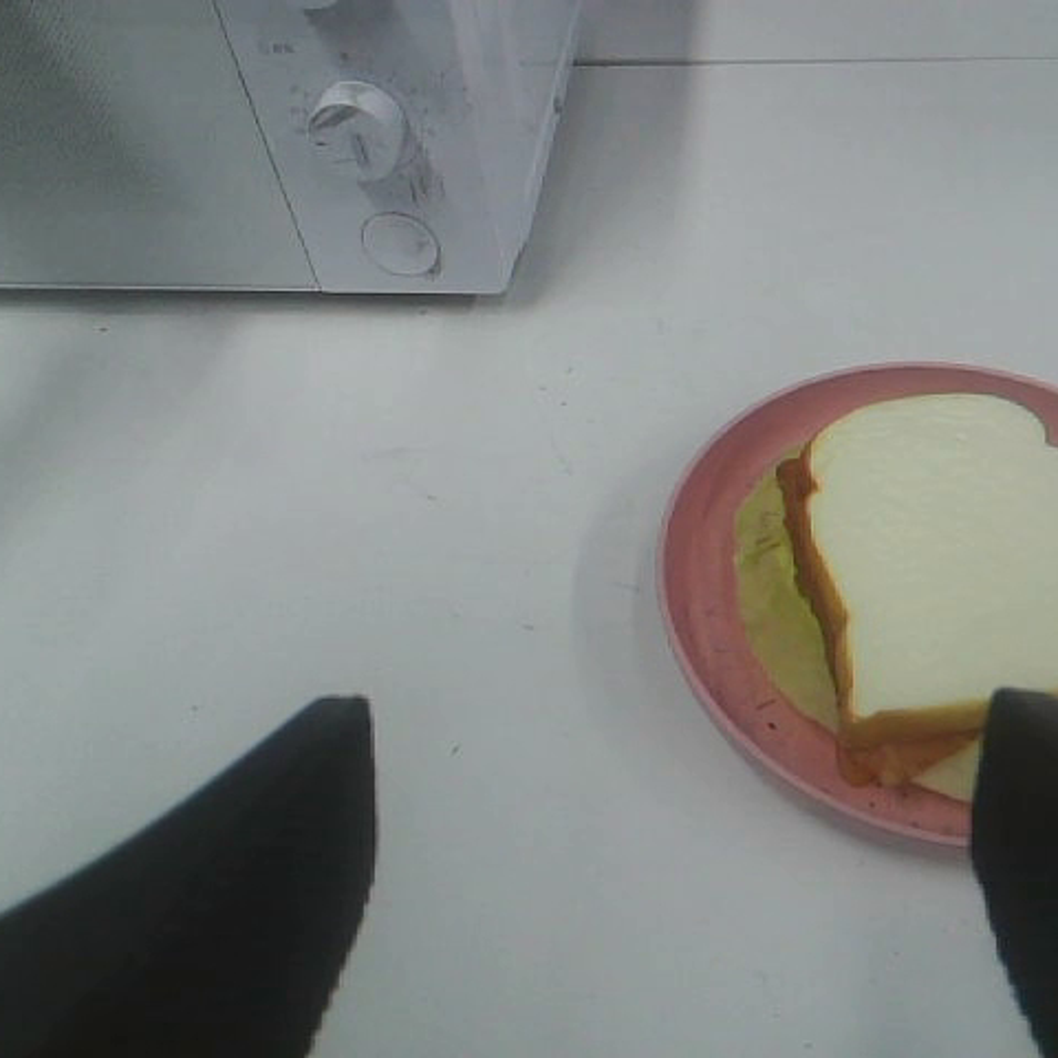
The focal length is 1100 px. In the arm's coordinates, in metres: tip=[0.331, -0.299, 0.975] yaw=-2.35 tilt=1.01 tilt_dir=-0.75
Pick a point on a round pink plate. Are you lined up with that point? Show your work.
Round pink plate: pixel (708, 580)
Where the gripper would land if lowered vertically: below the picture
Error right in the picture ≈ 0.010 m
Error up in the picture ≈ 0.177 m
Picture right, in the arm's axes = (cos(yaw), sin(yaw)) = (cos(-2.35), sin(-2.35)) = (-0.703, -0.711)
Picture up, in the arm's axes = (-sin(yaw), cos(yaw)) = (0.711, -0.703)
Move = error right × picture right + error up × picture up = 0.010 × (-0.703, -0.711) + 0.177 × (0.711, -0.703) = (0.119, -0.132) m
Target = tip + move = (0.331, -0.299) + (0.119, -0.132) = (0.450, -0.431) m
Length of the move = √(0.119² + (-0.132)²) = 0.178 m
Lined up (within 0.02 m)? 0.178 ≥ 0.02, so no
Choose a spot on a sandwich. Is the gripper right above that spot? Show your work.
Sandwich: pixel (973, 560)
Where the gripper would land if lowered vertically: below the picture
Error right in the picture ≈ 0.099 m
Error up in the picture ≈ 0.156 m
Picture right, in the arm's axes = (cos(yaw), sin(yaw)) = (cos(-2.35), sin(-2.35)) = (-0.703, -0.711)
Picture up, in the arm's axes = (-sin(yaw), cos(yaw)) = (0.711, -0.703)
Move = error right × picture right + error up × picture up = 0.099 × (-0.703, -0.711) + 0.156 × (0.711, -0.703) = (0.041, -0.180) m
Target = tip + move = (0.331, -0.299) + (0.041, -0.180) = (0.372, -0.479) m
Length of the move = √(0.041² + (-0.180)²) = 0.185 m
Lined up (within 0.02 m)? 0.185 ≥ 0.02, so no
